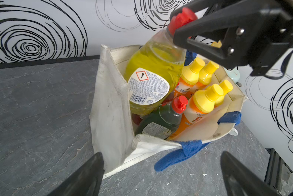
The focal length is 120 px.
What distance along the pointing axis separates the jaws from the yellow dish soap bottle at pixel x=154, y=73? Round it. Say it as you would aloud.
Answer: four inches
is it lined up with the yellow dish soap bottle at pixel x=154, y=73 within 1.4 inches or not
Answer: yes
